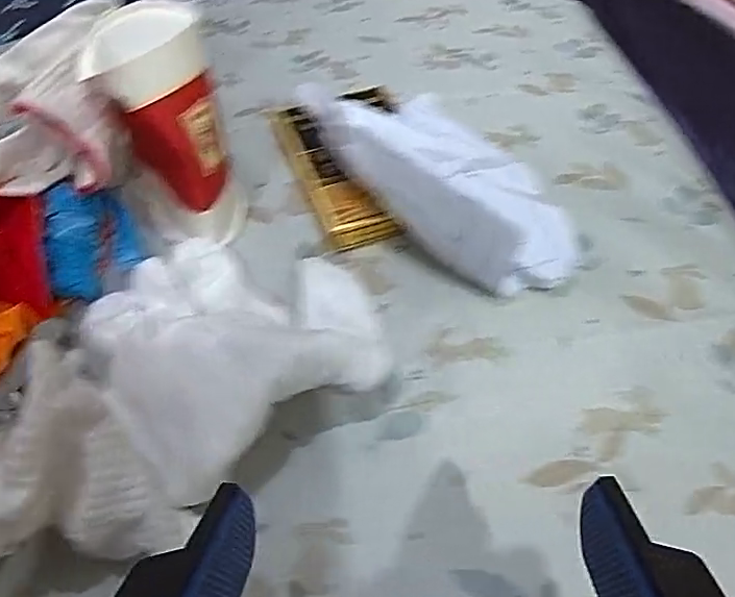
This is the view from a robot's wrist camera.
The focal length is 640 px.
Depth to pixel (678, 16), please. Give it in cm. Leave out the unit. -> 54.5
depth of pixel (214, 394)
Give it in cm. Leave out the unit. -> 17.1
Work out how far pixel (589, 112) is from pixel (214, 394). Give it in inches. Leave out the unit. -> 9.5
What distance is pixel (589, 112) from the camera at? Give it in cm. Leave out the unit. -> 31.0
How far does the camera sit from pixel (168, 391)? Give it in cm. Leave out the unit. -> 17.8
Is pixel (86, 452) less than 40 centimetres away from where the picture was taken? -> Yep.
